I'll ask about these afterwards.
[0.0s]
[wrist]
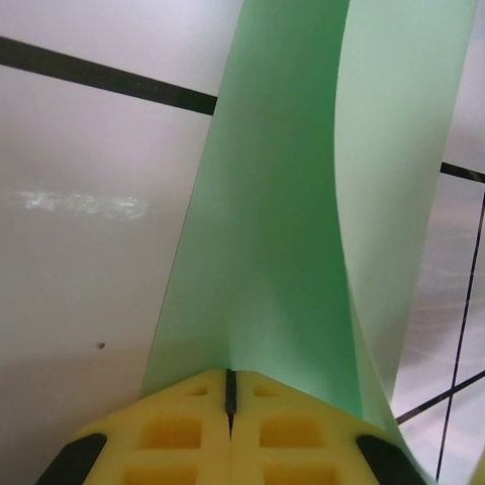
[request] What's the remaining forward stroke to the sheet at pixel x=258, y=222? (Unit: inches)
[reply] 0.6 inches
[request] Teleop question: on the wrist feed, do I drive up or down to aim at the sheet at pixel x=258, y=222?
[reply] up
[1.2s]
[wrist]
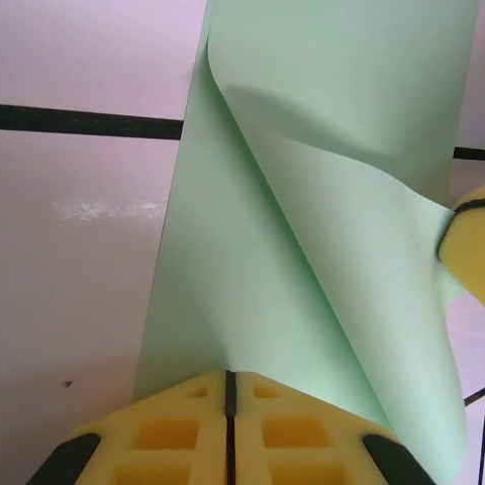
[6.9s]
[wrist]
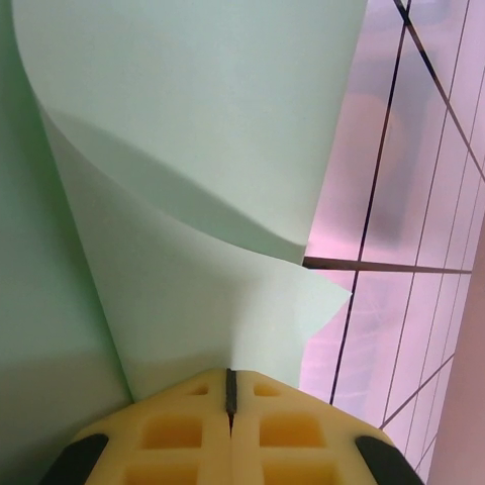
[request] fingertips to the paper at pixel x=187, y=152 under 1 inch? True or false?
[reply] false
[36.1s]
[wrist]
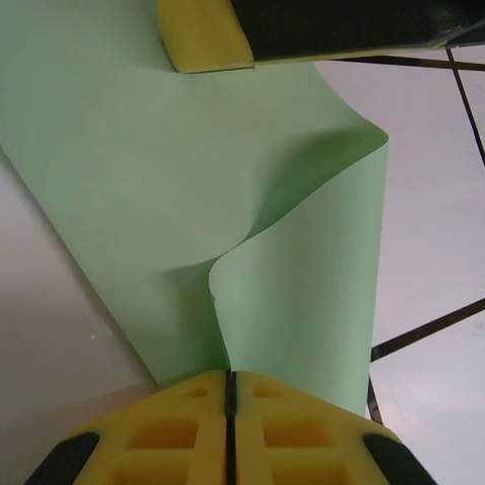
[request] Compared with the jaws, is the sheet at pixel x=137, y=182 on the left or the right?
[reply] left
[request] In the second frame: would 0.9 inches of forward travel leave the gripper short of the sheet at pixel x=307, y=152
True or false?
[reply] false
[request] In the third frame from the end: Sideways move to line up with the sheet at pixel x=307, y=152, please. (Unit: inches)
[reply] 0.6 inches to the right
